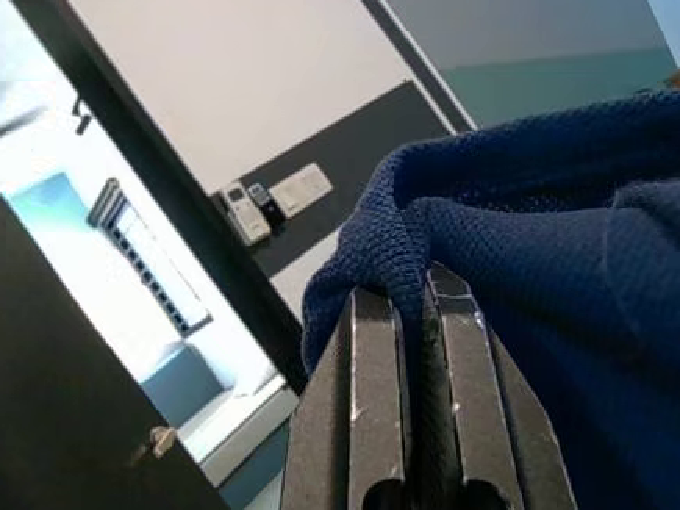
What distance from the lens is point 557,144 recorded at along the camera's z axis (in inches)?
4.42

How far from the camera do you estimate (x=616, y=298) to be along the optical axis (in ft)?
0.298

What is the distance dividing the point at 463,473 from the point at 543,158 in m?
0.065

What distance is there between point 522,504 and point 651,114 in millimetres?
70

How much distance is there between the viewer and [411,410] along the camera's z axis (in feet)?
0.272

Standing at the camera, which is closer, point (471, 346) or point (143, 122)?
point (471, 346)

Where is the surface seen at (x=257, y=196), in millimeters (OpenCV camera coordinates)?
(-161, -116, 1256)

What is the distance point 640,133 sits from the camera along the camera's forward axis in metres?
0.105

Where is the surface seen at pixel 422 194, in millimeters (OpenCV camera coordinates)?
(15, -11, 117)

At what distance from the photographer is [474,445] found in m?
0.071

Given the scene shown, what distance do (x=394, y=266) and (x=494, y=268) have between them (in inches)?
0.74

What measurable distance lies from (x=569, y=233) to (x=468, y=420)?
0.040 m

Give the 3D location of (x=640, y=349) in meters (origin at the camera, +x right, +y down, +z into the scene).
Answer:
(0.043, 0.014, 0.092)

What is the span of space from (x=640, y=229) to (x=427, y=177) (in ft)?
0.122

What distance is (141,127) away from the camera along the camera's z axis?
1191mm

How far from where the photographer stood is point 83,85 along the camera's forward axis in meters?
1.235

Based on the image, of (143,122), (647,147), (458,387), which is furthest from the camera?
(143,122)

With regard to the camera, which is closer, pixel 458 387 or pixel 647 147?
pixel 458 387

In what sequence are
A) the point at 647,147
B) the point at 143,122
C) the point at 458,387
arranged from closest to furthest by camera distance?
the point at 458,387 → the point at 647,147 → the point at 143,122

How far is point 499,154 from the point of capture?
0.379 ft

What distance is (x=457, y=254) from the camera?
0.104 metres

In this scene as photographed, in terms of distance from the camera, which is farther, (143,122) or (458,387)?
(143,122)

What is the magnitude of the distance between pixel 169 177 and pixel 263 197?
181 mm
